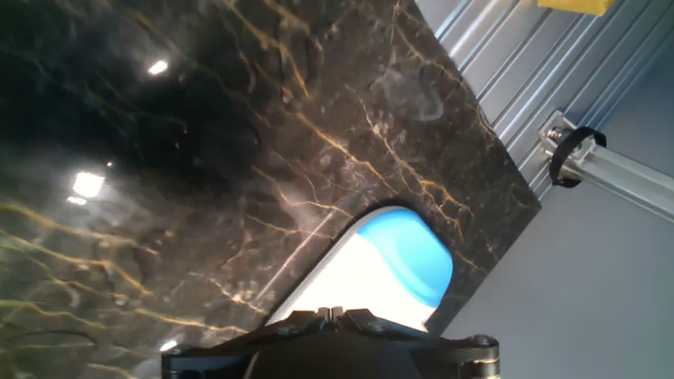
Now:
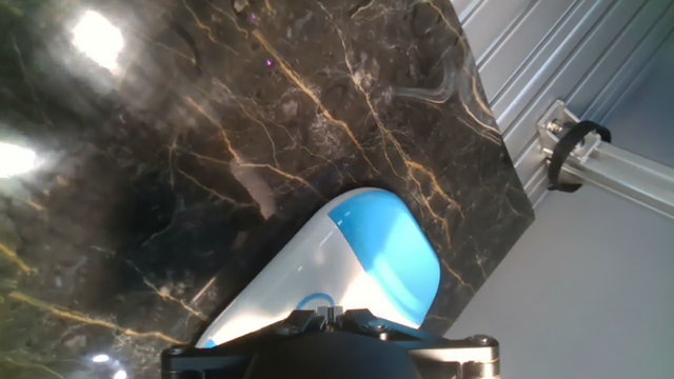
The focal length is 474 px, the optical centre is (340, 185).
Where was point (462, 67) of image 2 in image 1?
[465, 103]
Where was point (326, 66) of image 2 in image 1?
[352, 126]
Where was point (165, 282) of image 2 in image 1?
[238, 291]
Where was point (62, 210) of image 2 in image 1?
[169, 252]
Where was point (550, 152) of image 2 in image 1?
[551, 154]
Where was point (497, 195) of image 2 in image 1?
[503, 194]
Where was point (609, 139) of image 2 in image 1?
[604, 142]
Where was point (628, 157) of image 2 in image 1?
[618, 161]
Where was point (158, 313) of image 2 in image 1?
[233, 313]
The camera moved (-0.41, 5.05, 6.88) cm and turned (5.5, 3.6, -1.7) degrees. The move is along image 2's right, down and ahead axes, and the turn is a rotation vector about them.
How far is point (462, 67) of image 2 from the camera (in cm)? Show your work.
Match in image 1: (465, 103)
Lens distortion: small
With the camera's turn undone = (465, 103) rotated by (-5.5, -3.6, 1.7) degrees = (434, 153)
Parallax in y = 153 − 67 = 86 px
Pixels from centre = 153 − 185 = -32 px
Depth = (focal length × move down − pixels from centre × move ahead) ÷ parallax = (474 × 5.05 − (-32) × 6.88) ÷ 86 = (2393.7 − (-220.16)) ÷ 86 = 2613.86 ÷ 86 = 30.4 cm
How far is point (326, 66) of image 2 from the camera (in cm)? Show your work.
Match in image 1: (352, 126)
Lens distortion: small
With the camera's turn undone = (352, 126) rotated by (-5.5, -3.6, 1.7) degrees = (323, 172)
Parallax in y = 172 − 66 = 106 px
Pixels from centre = 172 − 185 = -13 px
Depth = (focal length × move down − pixels from centre × move ahead) ÷ parallax = (474 × 5.05 − (-13) × 6.88) ÷ 106 = (2393.7 − (-89.44)) ÷ 106 = 2483.14 ÷ 106 = 23.4 cm
